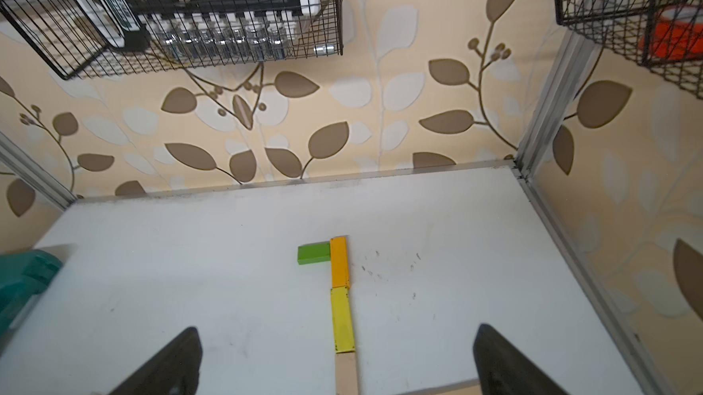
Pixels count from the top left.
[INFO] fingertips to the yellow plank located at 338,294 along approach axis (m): 0.255
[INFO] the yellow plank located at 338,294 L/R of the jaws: right
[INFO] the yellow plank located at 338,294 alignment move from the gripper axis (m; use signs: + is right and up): 0.014, -0.242
